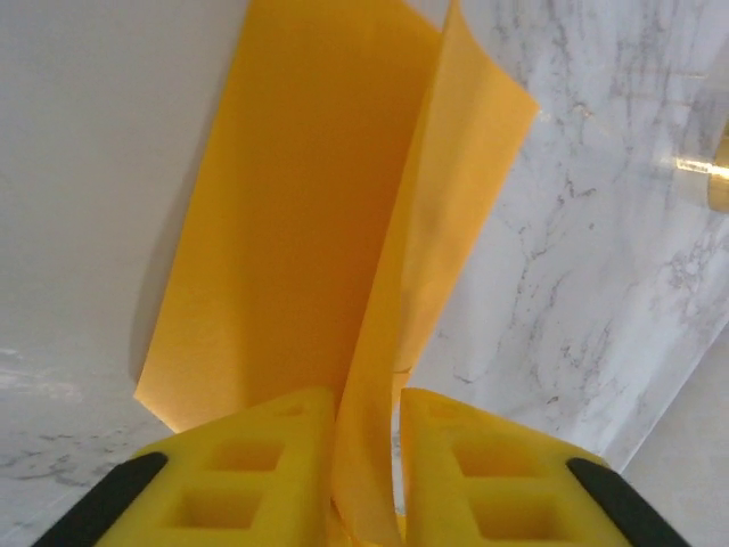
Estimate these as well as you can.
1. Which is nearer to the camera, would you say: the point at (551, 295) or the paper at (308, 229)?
The paper at (308, 229)
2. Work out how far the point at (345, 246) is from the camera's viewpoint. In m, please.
About 0.121 meters
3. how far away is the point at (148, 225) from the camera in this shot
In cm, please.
About 8.8 centimeters
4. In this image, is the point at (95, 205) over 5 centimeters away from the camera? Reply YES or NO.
YES
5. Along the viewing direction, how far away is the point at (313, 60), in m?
About 0.094 meters
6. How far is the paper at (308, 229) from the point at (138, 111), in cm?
About 4.6 centimeters
